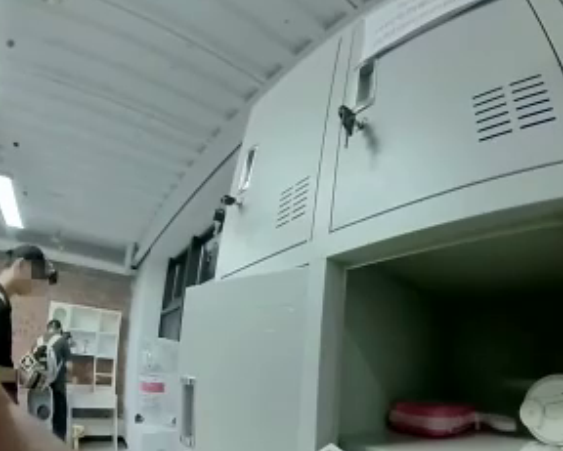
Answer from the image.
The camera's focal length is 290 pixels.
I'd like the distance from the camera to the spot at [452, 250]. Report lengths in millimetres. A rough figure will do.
300 millimetres.

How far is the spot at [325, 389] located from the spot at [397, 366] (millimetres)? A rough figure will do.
175 millimetres.

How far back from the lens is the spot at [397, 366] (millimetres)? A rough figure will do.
382 millimetres.

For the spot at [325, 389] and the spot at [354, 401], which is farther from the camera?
The spot at [354, 401].

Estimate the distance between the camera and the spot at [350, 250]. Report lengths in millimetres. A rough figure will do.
306 millimetres.

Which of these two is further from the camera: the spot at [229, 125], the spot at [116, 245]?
The spot at [116, 245].

